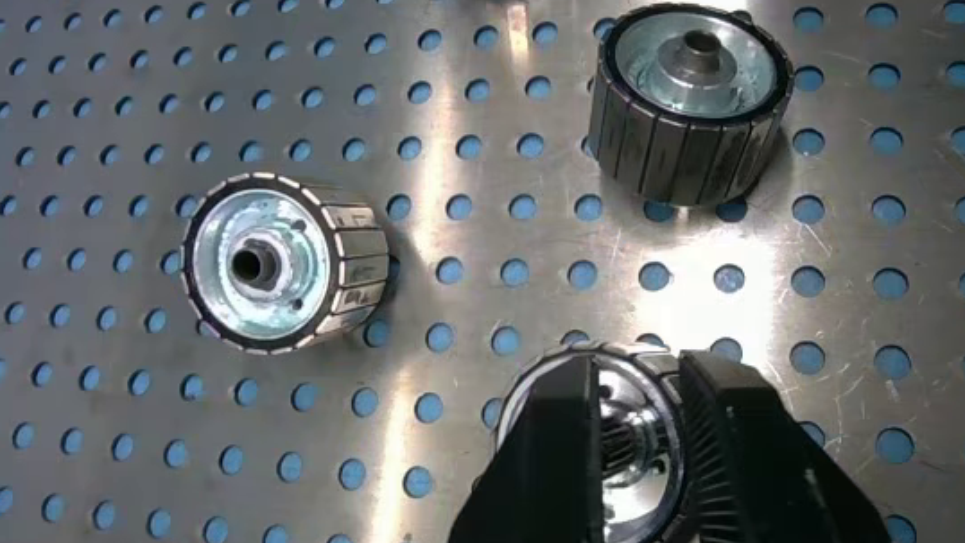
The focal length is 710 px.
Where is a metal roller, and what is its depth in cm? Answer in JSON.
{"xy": [693, 83], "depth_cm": 12.8}
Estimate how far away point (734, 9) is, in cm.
15.7
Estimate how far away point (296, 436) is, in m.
0.15
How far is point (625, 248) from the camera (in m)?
0.15
